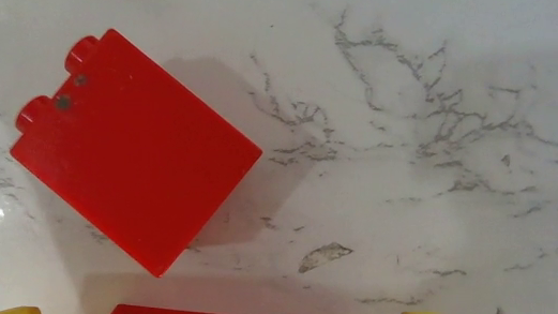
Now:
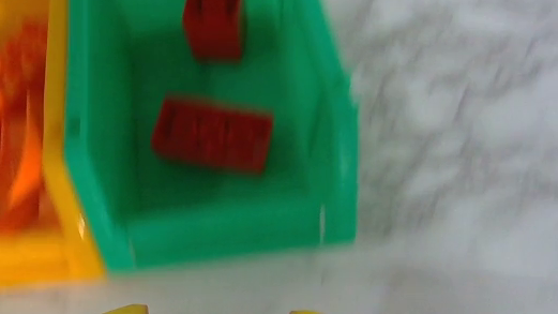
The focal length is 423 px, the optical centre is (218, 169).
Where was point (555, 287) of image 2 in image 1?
out of view
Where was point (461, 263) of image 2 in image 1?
out of view
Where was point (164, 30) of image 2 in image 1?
out of view
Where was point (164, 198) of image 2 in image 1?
out of view
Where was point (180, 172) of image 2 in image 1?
out of view
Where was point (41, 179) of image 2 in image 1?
out of view
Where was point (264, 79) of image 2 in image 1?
out of view
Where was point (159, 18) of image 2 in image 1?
out of view
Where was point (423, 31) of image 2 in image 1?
out of view
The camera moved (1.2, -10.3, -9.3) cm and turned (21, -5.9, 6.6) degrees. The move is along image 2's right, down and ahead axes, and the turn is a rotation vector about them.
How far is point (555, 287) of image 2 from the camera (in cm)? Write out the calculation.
Same point in image 1: out of view, so can't triangulate
Depth by eye ≈ 20.5 cm
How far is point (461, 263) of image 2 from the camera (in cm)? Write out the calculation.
Same point in image 1: out of view, so can't triangulate
Depth by eye ≈ 21.5 cm
